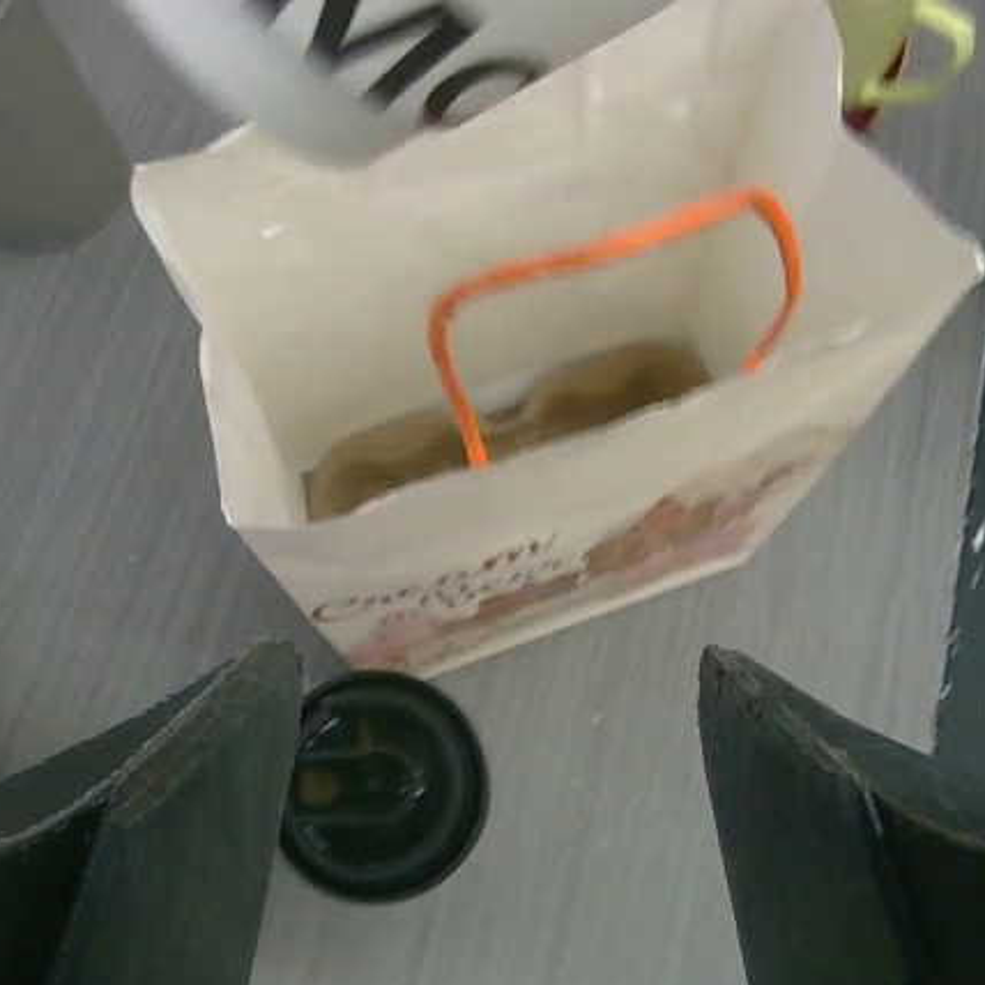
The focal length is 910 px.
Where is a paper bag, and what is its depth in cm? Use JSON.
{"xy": [314, 275], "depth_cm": 32.2}
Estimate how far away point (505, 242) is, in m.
0.351
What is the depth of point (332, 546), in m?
0.240
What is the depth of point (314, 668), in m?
0.475
